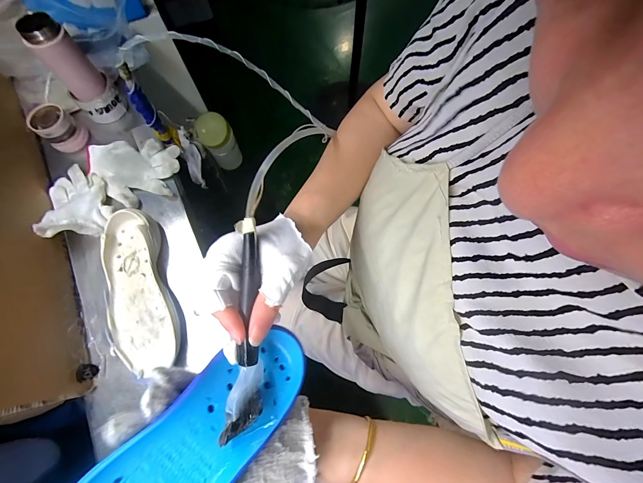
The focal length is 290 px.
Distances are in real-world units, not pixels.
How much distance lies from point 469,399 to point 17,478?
0.64 metres

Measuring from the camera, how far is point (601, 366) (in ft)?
0.48

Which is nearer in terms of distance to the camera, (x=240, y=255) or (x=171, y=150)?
(x=240, y=255)

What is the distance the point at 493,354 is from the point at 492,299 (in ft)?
0.10

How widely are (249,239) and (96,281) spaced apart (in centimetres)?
48.0

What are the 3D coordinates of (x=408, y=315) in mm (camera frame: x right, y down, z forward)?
(68, 58, 229)

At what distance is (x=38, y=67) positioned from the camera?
573 millimetres

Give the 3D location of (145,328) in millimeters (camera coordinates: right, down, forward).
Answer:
(-277, 137, 461)

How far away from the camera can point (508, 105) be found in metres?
0.17

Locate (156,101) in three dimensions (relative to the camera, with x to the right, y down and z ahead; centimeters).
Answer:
(-47.1, -40.0, 83.8)

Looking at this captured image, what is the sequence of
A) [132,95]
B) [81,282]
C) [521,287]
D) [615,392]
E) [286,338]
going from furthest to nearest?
[81,282] > [132,95] > [286,338] > [521,287] > [615,392]

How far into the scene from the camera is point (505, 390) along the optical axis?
164 millimetres

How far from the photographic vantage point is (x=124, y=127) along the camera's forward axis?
650mm

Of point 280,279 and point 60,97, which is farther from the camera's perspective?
point 60,97

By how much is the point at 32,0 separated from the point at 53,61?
5.51 inches

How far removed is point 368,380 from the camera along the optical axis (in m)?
0.44

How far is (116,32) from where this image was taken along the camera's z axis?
644 mm

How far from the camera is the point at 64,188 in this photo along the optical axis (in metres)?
0.56

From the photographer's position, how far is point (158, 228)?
521mm

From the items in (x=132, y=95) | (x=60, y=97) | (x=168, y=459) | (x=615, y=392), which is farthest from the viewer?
(x=60, y=97)

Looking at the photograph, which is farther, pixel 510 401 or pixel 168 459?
pixel 168 459

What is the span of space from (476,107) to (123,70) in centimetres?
47.7

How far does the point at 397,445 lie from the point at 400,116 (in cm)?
31.8
